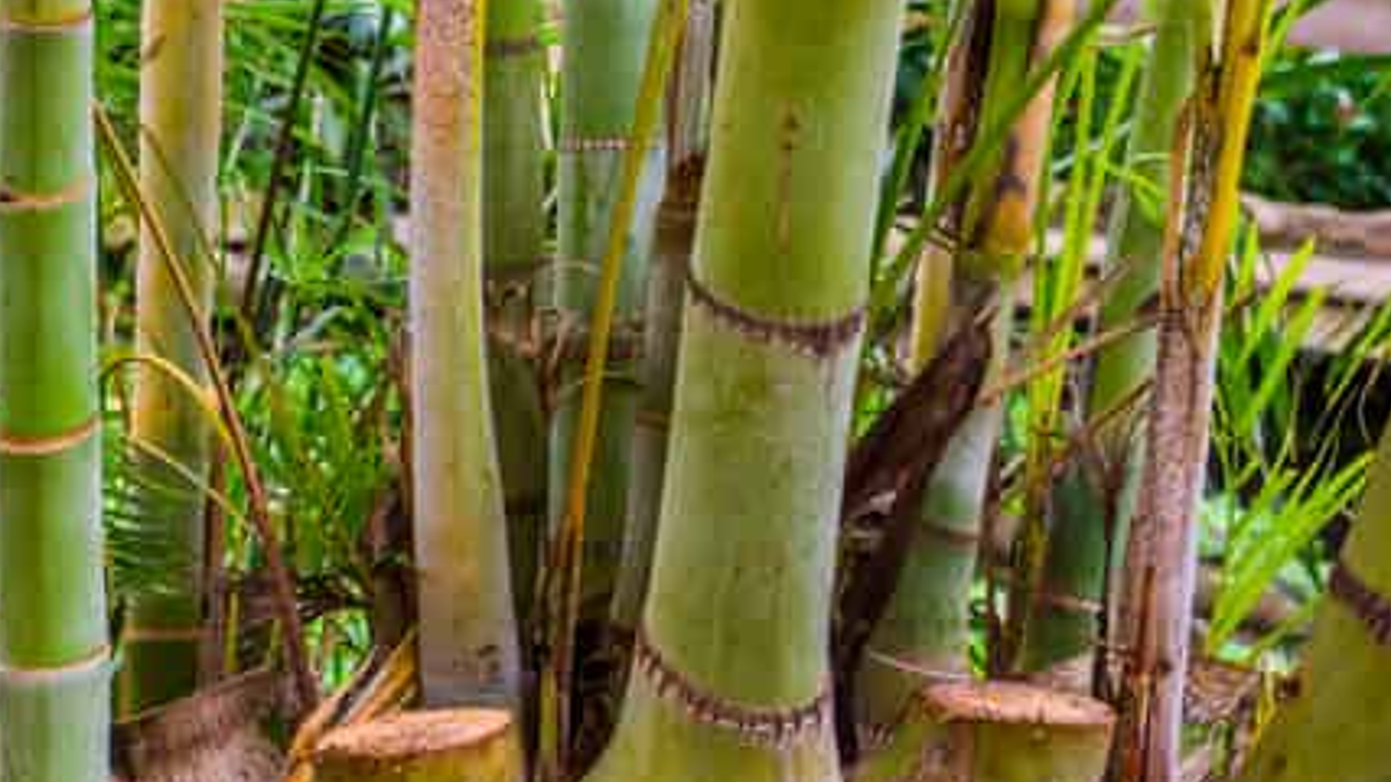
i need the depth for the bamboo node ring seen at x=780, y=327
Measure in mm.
About 2109mm.
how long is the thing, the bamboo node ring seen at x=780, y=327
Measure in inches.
That's around 3.3in.
